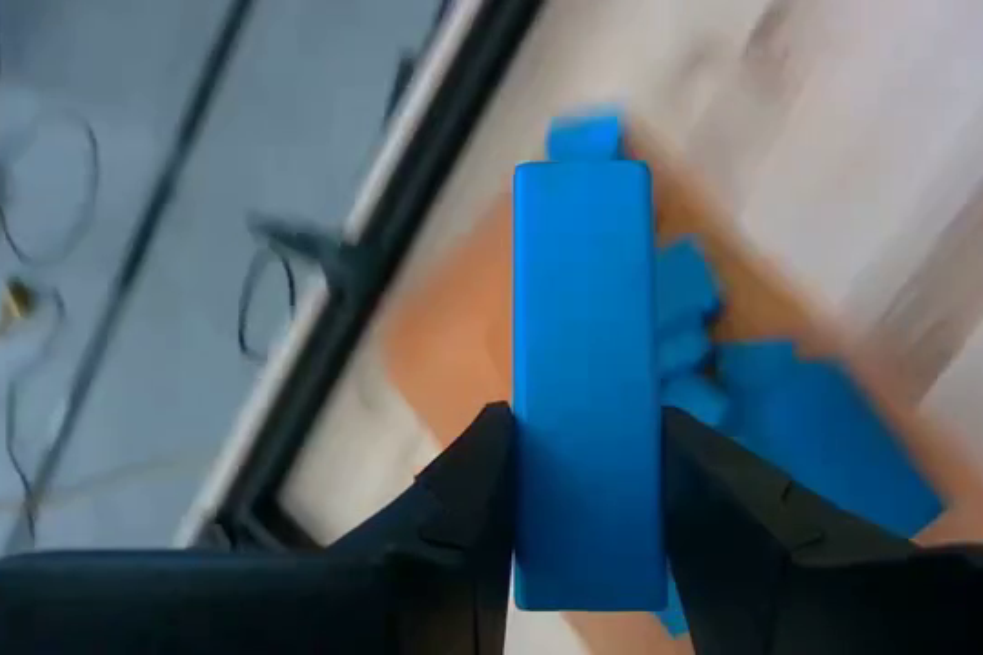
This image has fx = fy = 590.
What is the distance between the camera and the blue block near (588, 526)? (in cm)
Roughly 8.9 centimetres from the viewpoint.
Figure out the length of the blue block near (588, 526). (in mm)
around 72 millimetres
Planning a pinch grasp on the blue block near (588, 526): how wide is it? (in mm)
About 23 millimetres across.
